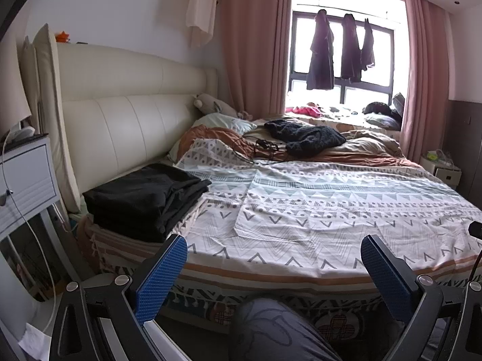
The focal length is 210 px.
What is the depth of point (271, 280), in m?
0.39
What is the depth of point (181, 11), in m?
1.22
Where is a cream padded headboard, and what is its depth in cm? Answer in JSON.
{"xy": [111, 109], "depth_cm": 69.2}
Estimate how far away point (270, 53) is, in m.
1.72
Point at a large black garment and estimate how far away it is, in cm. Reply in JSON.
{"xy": [305, 141], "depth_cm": 128.3}
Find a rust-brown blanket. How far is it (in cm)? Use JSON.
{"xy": [365, 150], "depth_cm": 143.3}
